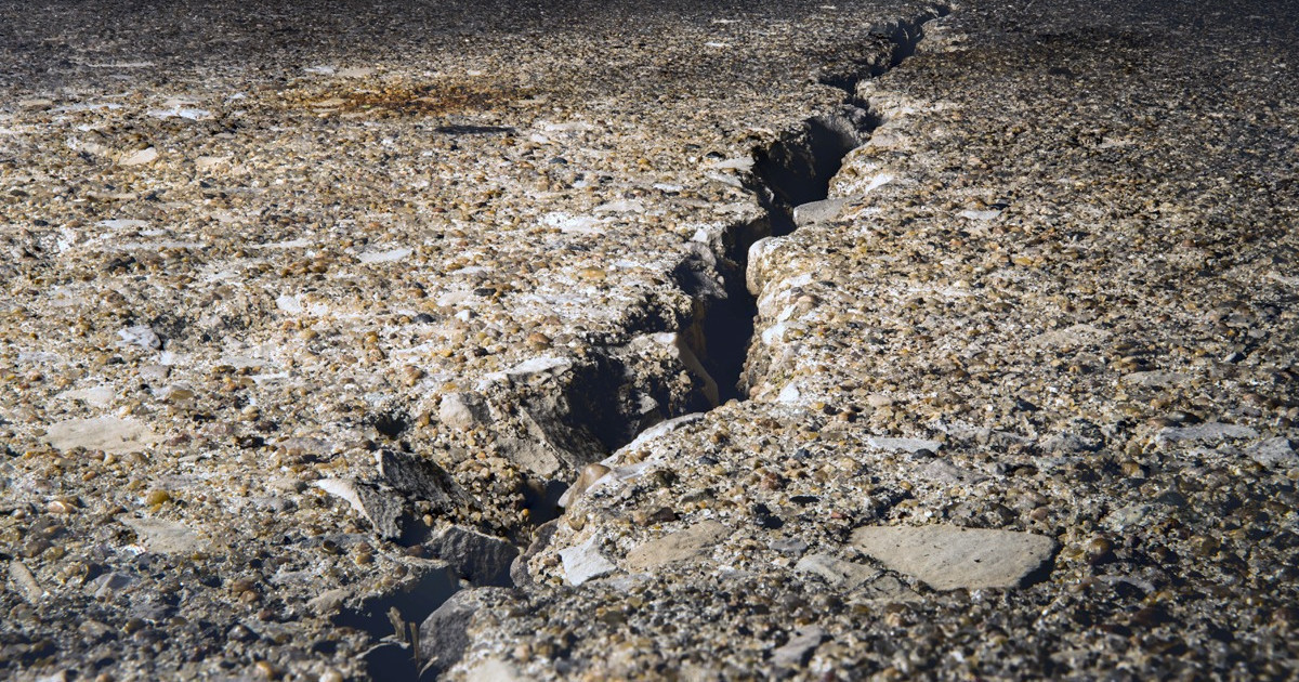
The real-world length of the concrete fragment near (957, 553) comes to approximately 6.0cm.
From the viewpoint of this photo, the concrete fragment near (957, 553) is 46.1cm away.
